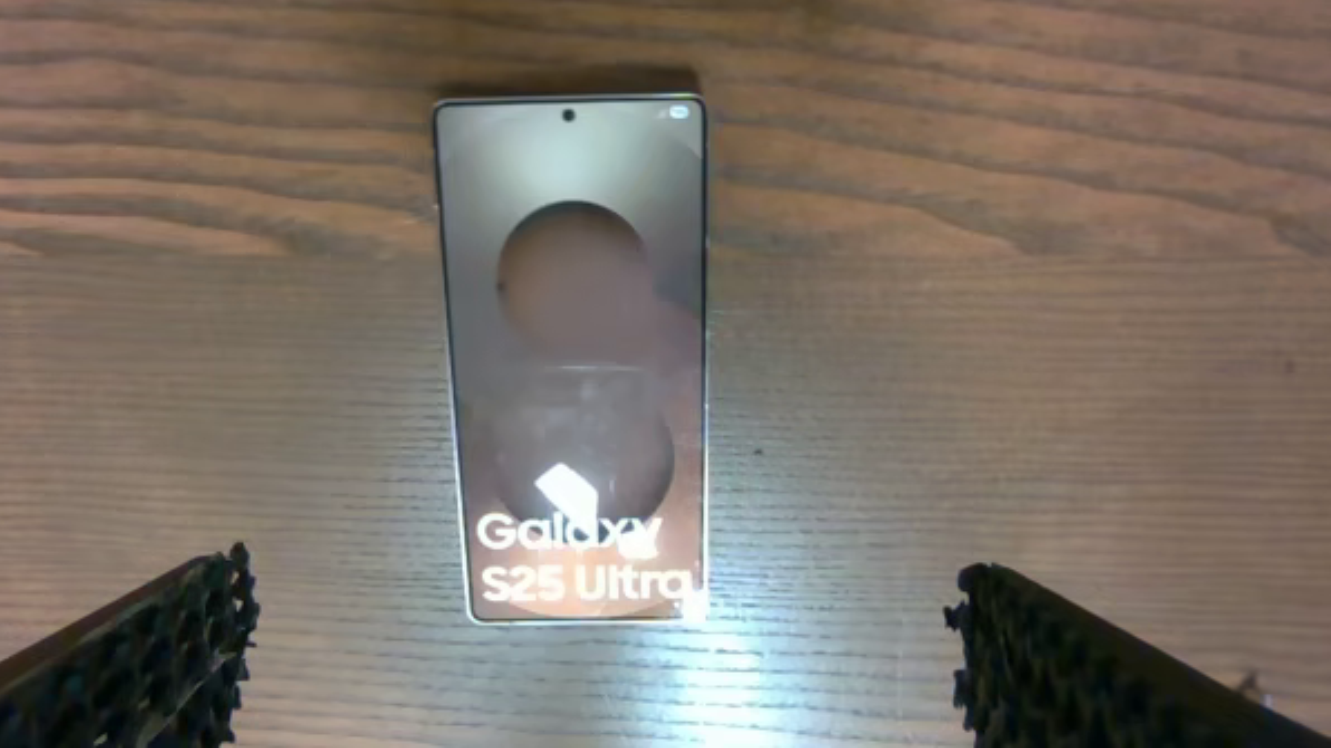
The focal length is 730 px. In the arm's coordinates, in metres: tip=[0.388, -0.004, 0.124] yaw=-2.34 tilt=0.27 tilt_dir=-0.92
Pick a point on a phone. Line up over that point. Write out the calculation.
Phone: pixel (568, 170)
Going straight down, the gripper lands at: (602, 381)
Error right in the picture ≈ -0.010 m
Error up in the picture ≈ 0.061 m
Picture right, in the arm's axes = (cos(yaw), sin(yaw)) = (cos(-2.34), sin(-2.34)) = (-0.696, -0.718)
Picture up, in the arm's axes = (-sin(yaw), cos(yaw)) = (0.718, -0.696)
Move = error right × picture right + error up × picture up = -0.010 × (-0.696, -0.718) + 0.061 × (0.718, -0.696) = (0.051, -0.035) m
Target = tip + move = (0.388, -0.004) + (0.051, -0.035) = (0.439, -0.039) m
Length of the move = √(0.051² + (-0.035)²) = 0.062 m
Lined up to begin with (within 0.02 m)? 0.062 ≥ 0.02, so no
